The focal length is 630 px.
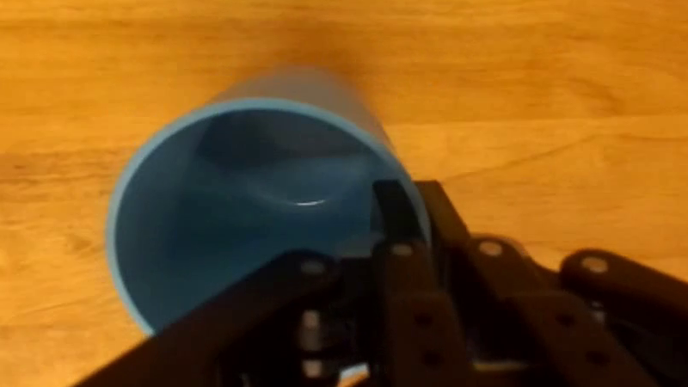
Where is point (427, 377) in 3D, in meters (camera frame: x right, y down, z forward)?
(0.011, 0.024, 0.086)

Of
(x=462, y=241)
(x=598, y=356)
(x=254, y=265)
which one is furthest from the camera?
(x=254, y=265)

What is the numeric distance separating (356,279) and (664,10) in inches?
6.52

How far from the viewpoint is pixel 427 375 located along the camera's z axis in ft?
0.283

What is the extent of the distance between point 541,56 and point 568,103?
2.1cm

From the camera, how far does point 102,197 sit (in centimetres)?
22.2

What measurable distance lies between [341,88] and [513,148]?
80 mm

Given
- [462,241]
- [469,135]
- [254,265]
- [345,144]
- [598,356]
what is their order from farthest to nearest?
[469,135], [345,144], [254,265], [462,241], [598,356]

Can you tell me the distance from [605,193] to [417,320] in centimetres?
17.4

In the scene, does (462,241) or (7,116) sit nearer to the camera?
(462,241)

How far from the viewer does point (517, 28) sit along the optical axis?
218 mm

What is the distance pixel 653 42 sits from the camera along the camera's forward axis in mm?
227

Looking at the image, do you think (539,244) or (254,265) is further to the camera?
(539,244)

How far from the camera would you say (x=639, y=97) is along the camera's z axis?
23.4 cm

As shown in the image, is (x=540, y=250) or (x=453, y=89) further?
(x=540, y=250)

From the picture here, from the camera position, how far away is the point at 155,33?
20.3cm

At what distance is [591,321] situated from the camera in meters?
0.101

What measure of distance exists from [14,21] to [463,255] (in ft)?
0.528

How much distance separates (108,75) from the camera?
0.675 feet

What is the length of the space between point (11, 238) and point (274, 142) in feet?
0.345

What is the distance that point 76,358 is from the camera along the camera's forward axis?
0.808ft

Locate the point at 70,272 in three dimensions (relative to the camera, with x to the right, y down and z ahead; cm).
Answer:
(-10.2, 2.9, 23.2)

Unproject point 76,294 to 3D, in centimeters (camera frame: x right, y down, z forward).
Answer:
(-10.2, 3.8, 23.6)
